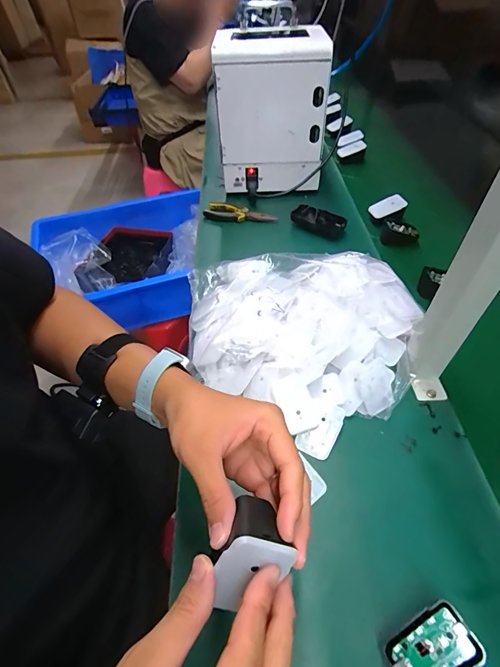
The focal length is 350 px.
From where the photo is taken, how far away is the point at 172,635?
0.19m

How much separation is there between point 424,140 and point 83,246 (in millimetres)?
1746

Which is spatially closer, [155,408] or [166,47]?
[155,408]

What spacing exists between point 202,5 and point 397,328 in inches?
52.66

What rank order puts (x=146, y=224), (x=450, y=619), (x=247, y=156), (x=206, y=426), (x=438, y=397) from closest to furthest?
(x=206, y=426)
(x=450, y=619)
(x=438, y=397)
(x=247, y=156)
(x=146, y=224)

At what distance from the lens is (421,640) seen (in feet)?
0.96

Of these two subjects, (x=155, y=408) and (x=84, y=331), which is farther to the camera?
(x=84, y=331)

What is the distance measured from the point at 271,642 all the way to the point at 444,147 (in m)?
2.17

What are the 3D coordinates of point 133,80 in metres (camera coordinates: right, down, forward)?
(-0.428, -0.927, 1.294)

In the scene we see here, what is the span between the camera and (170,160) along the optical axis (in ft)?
4.68

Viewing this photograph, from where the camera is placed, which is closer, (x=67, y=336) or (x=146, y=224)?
(x=67, y=336)

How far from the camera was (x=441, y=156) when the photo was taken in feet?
6.03

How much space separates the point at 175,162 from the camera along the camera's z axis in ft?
4.66

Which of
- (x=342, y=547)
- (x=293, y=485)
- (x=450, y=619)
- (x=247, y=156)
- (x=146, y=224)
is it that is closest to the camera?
(x=293, y=485)

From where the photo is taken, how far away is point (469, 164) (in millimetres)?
1717

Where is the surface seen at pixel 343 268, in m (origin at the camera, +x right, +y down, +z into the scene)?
(0.143, -0.099, 0.540)

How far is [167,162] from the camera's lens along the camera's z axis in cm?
144.5

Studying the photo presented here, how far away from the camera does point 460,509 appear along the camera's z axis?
374 mm

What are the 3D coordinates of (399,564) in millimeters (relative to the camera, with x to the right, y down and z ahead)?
(147, 226, 346)

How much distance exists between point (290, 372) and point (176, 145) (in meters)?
1.26

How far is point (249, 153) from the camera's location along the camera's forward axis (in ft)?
2.49

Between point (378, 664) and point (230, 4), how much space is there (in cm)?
161.8

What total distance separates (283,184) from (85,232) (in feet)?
1.78
